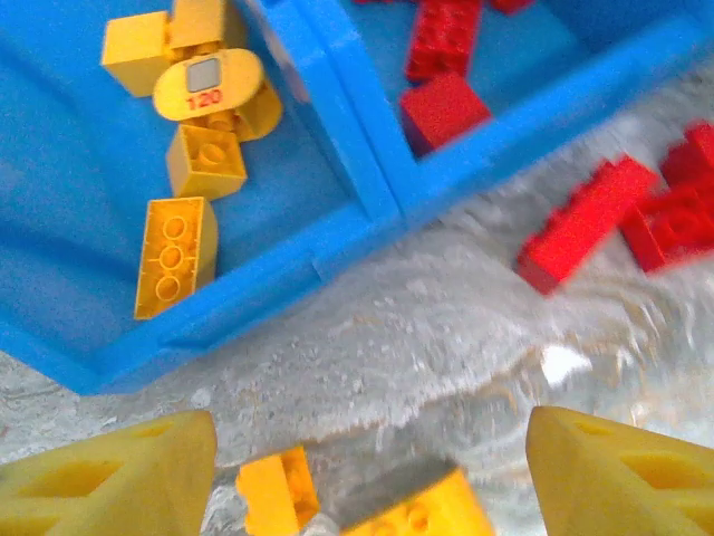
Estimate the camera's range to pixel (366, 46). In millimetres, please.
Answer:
It's roughly 260 millimetres from the lens.
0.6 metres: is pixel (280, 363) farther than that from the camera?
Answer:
No.
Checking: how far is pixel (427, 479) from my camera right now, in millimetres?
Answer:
199 millimetres, roughly.
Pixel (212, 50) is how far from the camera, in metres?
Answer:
The camera is 0.251 metres from pixel (212, 50).
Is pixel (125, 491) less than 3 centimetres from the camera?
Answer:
No.
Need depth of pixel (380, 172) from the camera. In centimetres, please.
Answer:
16.3 centimetres.
